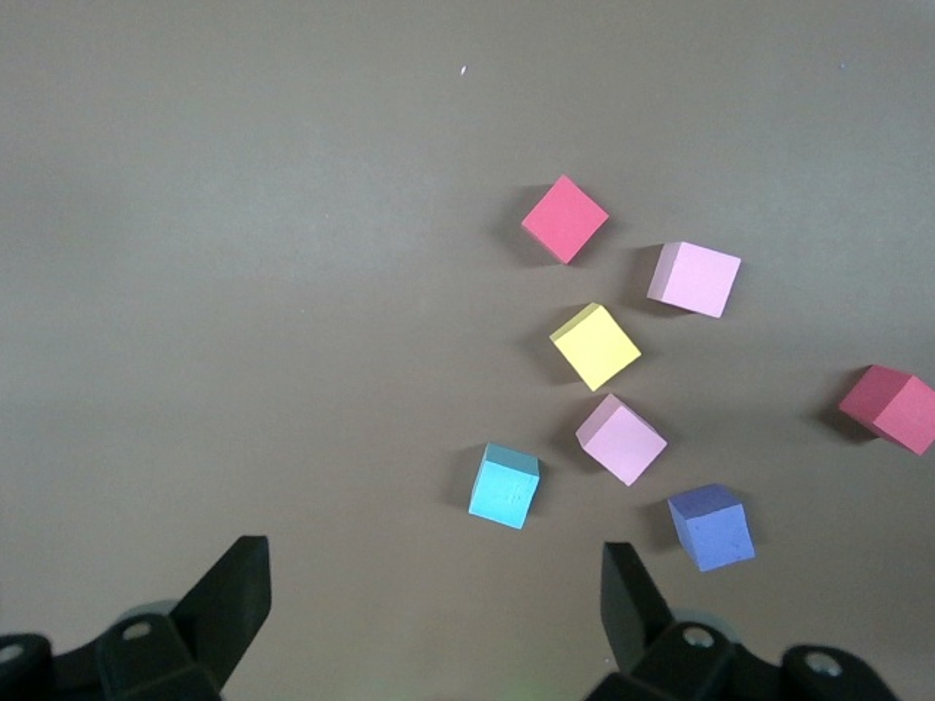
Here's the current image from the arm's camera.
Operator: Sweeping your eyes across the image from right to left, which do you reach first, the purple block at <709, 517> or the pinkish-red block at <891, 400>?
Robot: The pinkish-red block
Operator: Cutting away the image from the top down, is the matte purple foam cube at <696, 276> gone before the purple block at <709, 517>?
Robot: Yes
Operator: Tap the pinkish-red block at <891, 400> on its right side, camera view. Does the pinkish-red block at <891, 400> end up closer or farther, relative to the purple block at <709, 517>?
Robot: Closer
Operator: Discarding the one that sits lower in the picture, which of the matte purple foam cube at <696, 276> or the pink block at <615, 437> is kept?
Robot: The matte purple foam cube
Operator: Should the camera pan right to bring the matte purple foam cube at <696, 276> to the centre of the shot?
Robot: Yes
